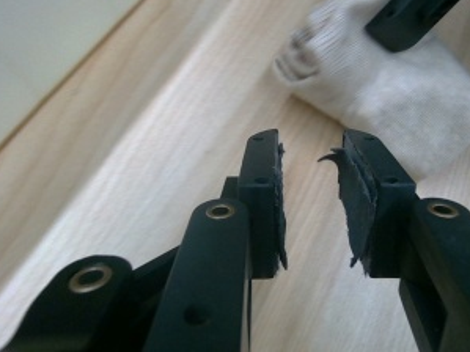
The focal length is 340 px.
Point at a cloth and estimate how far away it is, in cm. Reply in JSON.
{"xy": [393, 93], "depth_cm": 14.8}
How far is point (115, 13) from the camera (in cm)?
17.9
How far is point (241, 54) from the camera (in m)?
0.187
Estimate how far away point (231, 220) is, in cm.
7.2
